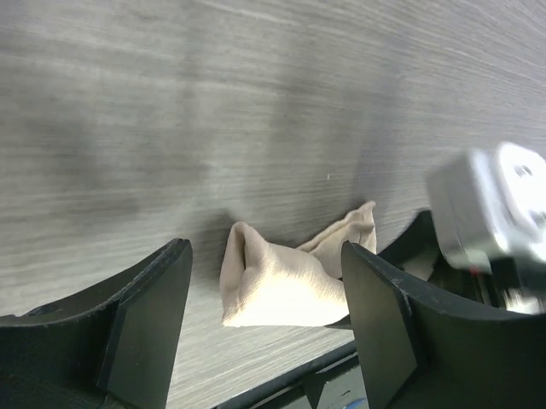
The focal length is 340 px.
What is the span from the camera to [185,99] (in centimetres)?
16.1

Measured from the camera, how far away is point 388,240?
31.5 centimetres

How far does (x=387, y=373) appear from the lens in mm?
91

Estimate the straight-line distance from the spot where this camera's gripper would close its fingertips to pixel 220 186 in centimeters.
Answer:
5.5

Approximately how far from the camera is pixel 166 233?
0.583 ft

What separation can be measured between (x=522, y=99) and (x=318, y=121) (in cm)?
32.9

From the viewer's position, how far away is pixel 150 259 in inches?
4.46

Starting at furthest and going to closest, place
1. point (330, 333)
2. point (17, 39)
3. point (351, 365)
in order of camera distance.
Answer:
1. point (351, 365)
2. point (330, 333)
3. point (17, 39)

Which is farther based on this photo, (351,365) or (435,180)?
(351,365)

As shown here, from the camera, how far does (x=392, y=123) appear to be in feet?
0.858

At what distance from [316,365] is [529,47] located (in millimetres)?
407

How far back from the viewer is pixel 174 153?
0.546ft

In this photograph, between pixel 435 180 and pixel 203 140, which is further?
pixel 203 140

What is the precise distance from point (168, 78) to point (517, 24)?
0.360m

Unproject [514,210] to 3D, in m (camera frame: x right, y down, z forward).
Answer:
(0.081, 0.001, 0.112)

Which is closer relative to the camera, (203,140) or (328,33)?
(203,140)

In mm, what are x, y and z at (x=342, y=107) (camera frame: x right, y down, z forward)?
(46, -66, 224)

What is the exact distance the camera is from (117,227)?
0.161m

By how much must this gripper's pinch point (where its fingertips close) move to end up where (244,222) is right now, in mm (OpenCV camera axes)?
(-15, -8, 55)

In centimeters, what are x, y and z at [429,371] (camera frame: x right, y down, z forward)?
(3.2, 3.4, 6.8)

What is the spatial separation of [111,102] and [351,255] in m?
0.119

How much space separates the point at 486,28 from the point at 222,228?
0.983 ft

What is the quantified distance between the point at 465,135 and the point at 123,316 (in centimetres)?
36.1

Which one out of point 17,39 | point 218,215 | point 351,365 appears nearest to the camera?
point 17,39

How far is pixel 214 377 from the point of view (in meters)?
0.235

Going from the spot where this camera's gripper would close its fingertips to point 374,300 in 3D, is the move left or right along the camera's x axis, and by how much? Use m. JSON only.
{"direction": "right", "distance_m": 0.034}

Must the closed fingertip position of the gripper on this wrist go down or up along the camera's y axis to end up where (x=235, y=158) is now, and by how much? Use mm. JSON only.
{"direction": "up", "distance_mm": 45}
